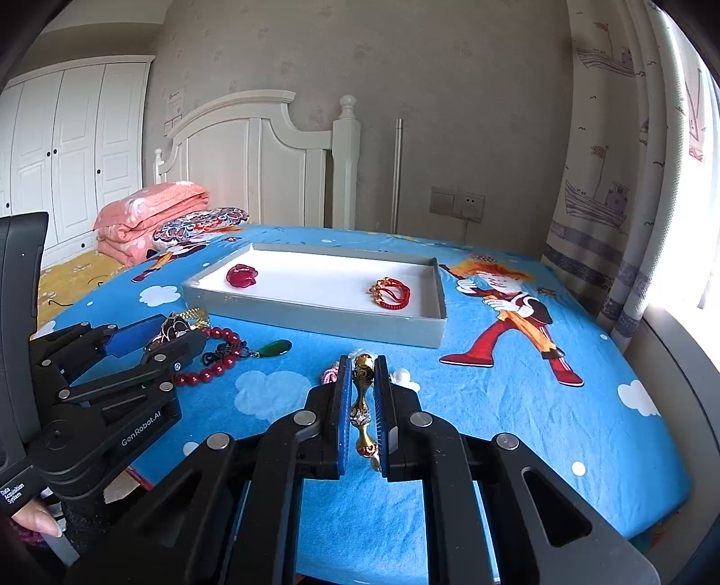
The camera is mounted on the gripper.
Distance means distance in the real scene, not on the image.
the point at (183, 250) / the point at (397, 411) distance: 577 millimeters
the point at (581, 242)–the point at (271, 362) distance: 595 millimeters
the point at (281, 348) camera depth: 238 millimeters
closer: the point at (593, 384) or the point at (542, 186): the point at (593, 384)
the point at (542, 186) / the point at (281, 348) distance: 868 millimeters
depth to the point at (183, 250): 488 millimeters
